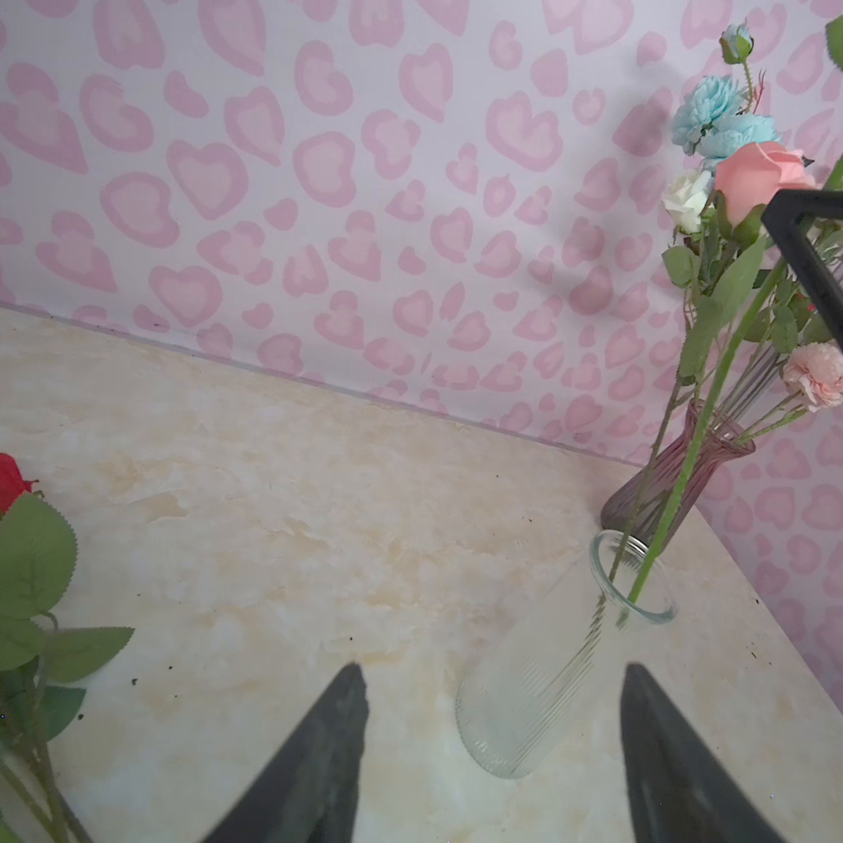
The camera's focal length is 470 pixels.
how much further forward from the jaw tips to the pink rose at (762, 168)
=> approx. 27.6 cm
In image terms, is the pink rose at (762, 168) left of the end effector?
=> no
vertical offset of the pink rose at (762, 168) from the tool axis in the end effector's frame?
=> 8.8 cm up
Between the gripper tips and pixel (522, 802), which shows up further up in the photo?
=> the gripper tips
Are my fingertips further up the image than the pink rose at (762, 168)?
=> no
